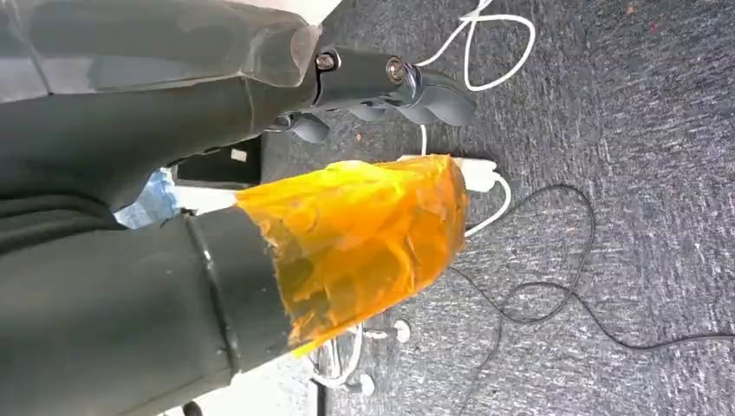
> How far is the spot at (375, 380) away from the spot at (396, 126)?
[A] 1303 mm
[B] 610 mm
B
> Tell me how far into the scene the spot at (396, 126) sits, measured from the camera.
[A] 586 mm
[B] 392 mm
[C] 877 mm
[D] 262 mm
C
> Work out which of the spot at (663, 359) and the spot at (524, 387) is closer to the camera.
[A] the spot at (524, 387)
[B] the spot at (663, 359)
B
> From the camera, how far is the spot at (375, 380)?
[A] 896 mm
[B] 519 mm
A
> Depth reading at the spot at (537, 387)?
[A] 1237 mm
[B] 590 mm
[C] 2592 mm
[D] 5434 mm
B
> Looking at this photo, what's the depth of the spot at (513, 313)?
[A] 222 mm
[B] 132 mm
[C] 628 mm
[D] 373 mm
C
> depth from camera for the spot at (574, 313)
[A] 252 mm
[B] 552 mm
B
